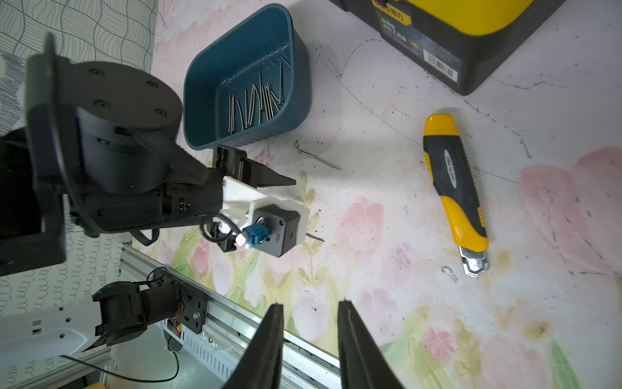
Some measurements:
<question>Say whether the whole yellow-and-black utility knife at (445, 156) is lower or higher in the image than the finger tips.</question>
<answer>higher</answer>
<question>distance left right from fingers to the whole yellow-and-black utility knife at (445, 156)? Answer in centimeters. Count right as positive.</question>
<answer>+13.8</answer>
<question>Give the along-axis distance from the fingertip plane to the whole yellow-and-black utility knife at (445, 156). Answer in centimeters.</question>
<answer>15.1</answer>
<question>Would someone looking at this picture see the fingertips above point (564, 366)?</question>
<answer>yes</answer>
